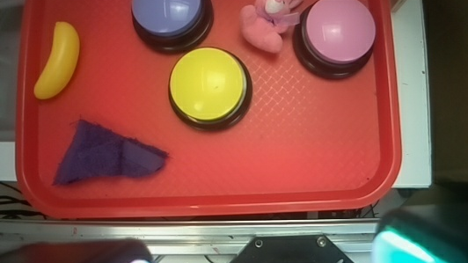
width of the yellow banana in centimetres? No need to be exact. Leave out the unit.
3
10 cm: is the yellow button at column 208, row 85 wider than that? (yes/no)
no
how far away is the rag from the camera in this shot
(Unit: centimetres) No need to be exact. Leave out the unit.
29
I want to know how far the pink plush toy at column 268, row 18 is from the pink button at column 339, row 30. (Unit: centimetres) No need to be exact. Leave out the unit.
7
